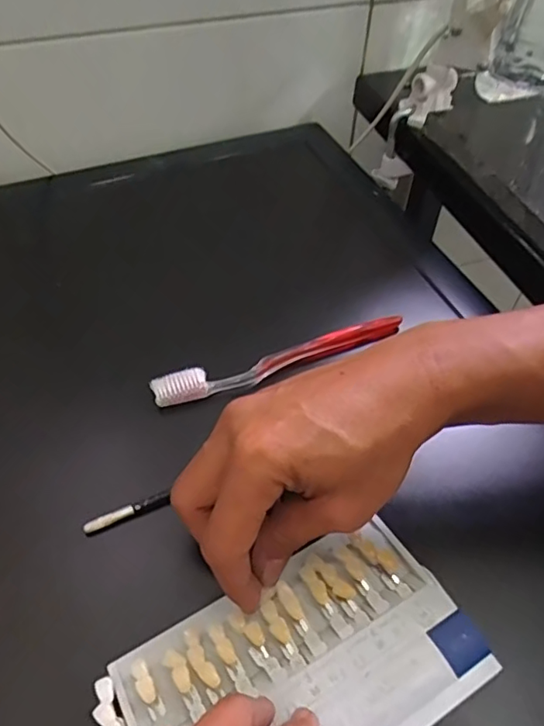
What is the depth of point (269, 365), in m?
0.389
